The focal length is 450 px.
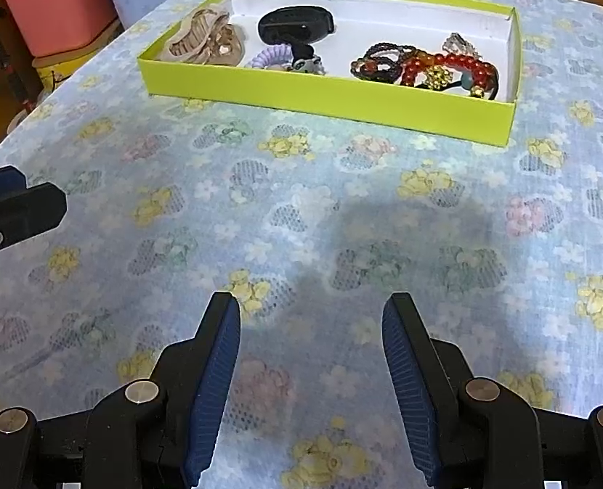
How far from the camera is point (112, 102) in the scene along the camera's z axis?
0.337m

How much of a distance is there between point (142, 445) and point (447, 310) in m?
0.155

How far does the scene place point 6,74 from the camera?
77.1cm

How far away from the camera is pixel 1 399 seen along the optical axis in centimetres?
18.4

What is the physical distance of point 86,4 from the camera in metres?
0.768

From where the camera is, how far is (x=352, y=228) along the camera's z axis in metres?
0.228

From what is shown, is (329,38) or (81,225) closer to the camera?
(81,225)

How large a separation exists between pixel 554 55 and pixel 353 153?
215mm

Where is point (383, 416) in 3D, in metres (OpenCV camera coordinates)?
(0.032, 0.070, 0.169)

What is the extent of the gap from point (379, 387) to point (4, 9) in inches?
40.95

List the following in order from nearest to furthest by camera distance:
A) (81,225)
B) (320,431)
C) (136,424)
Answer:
(136,424) < (320,431) < (81,225)

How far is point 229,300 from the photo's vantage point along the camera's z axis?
0.115 meters

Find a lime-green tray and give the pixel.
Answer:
(312,92)

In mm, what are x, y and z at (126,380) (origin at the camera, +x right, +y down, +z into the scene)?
(-81, 65, 190)

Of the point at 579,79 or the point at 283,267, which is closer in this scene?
the point at 283,267

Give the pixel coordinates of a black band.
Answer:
(295, 25)

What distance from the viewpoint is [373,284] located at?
20.7 cm

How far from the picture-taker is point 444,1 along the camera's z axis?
323mm

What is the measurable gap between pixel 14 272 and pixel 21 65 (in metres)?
0.842
